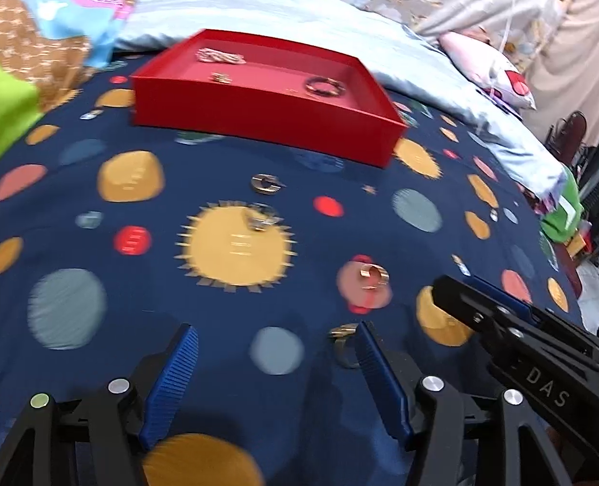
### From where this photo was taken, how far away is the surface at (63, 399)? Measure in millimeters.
91 millimeters

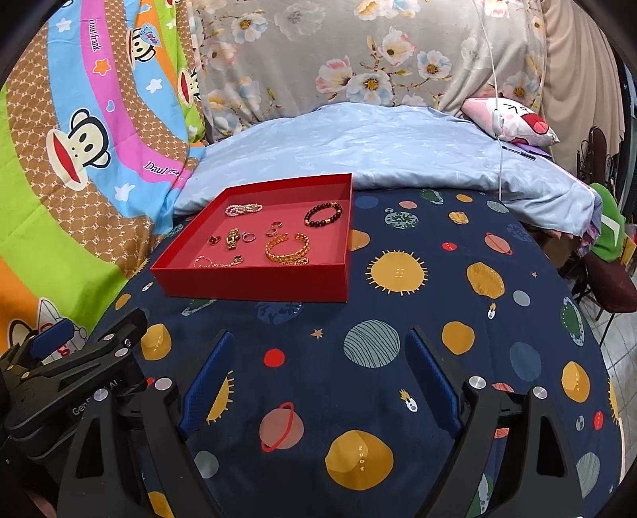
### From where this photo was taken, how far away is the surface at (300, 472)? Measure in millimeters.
130 millimeters

